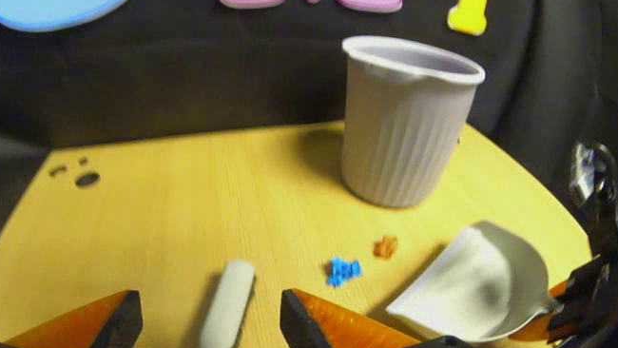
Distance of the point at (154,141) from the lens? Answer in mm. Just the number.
571
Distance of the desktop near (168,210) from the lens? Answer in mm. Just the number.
444
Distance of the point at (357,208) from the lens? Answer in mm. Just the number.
502
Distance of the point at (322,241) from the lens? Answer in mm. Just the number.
440
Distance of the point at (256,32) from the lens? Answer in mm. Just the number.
439
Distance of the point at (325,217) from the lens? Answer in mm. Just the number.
479
